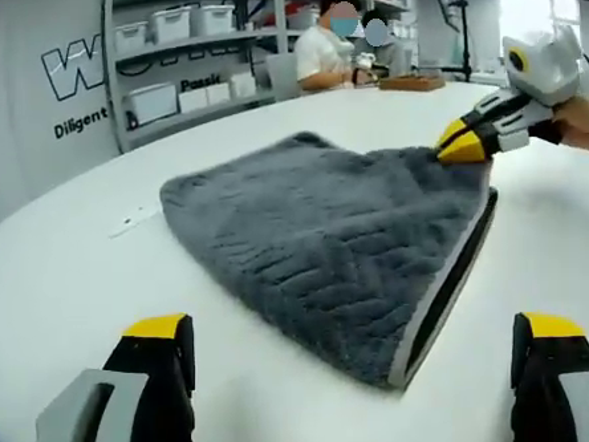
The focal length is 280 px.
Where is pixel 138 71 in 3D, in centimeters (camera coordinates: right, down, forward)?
(-148.5, -125.8, 199.3)

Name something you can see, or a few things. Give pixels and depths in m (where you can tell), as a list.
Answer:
- white table [66,260]
- bench [320,195]: 0.283 m
- lettered wall [66,74]

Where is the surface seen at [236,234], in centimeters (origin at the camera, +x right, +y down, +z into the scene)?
(-5.1, 1.2, 24.6)

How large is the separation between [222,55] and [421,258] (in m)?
2.986

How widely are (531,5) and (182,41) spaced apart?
225.33 inches

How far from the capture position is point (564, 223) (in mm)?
179

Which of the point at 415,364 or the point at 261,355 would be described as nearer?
the point at 415,364

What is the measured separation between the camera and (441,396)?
0.357ft

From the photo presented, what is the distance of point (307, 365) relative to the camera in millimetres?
146

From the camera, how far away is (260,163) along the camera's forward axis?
1.291ft

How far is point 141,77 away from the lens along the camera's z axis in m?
2.033

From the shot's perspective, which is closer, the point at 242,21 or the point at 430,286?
the point at 430,286

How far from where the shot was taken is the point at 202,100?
83.49 inches

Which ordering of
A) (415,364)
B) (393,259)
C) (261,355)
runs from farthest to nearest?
1. (393,259)
2. (261,355)
3. (415,364)

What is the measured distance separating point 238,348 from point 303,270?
0.221 feet

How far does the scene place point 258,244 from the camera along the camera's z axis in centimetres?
22.1

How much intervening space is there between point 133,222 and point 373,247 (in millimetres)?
317

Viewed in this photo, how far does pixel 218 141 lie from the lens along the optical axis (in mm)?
661
